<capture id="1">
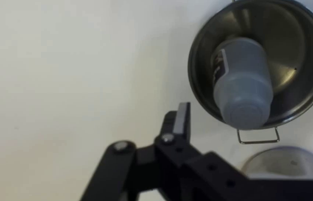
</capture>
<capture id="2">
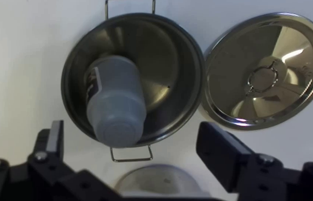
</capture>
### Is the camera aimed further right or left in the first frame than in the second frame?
Left

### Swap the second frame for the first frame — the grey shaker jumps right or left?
Right

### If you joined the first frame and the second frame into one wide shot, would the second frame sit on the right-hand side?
Yes

